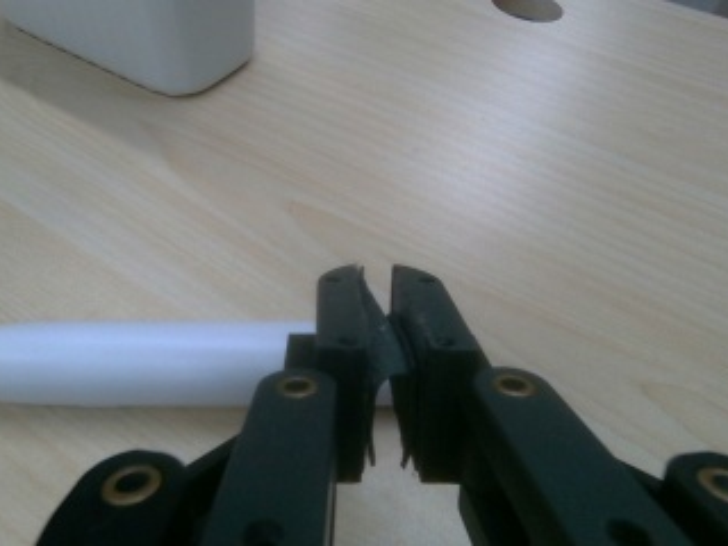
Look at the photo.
depth check: the spot at pixel (30, 280) vs the spot at pixel (258, 210), which is farther
The spot at pixel (258, 210).
The spot at pixel (626, 199) and the spot at pixel (383, 242): which of them is farther from the lens?
The spot at pixel (626, 199).
What's the camera's distance to the spot at pixel (342, 228)?
About 20.3 cm.
Looking at this photo, what's the depth of the spot at pixel (567, 44)?
About 32.5 cm.
